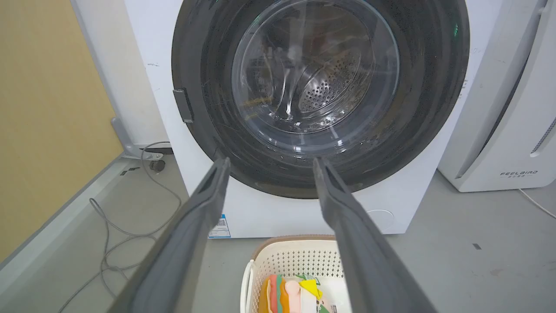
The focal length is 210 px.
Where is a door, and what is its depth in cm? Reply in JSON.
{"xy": [426, 87], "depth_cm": 35.4}
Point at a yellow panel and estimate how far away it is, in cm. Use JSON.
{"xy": [47, 108], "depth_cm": 66.7}
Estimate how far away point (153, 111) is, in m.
0.981
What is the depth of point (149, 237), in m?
0.707
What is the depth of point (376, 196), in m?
0.538
